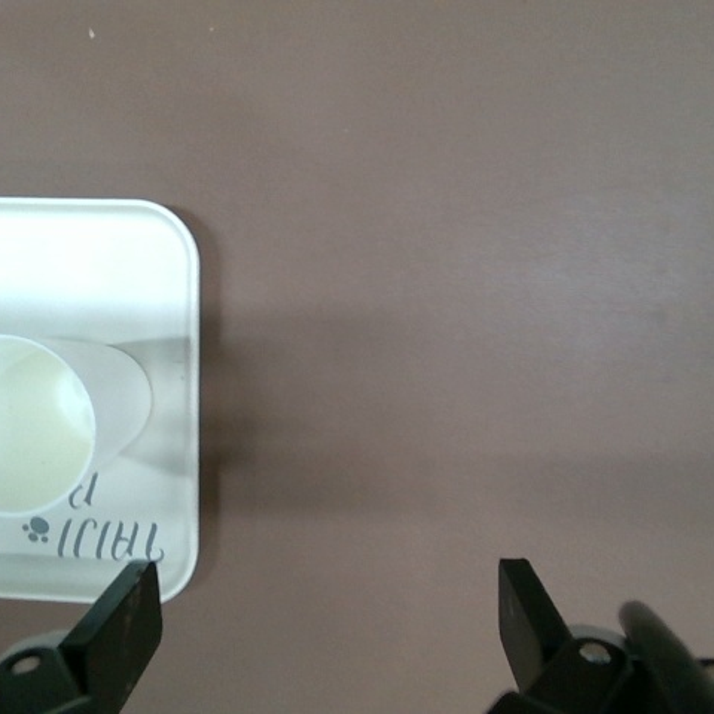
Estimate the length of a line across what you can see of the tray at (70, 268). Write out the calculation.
True size: about 22.2 cm
Opposite edges: (43, 200), (43, 598)
Size in the image = 598 - 200 = 398 px
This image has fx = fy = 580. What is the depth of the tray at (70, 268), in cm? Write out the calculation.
Distance = focal length * true size / size in the image = 580 * 22.2 / 398 = 32.4 cm
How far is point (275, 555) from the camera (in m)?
0.324
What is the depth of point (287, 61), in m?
0.300
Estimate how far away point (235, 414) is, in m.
0.319
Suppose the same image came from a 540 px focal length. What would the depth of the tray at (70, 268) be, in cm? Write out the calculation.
Distance = focal length * true size / size in the image = 540 * 22.2 / 398 = 30.1 cm
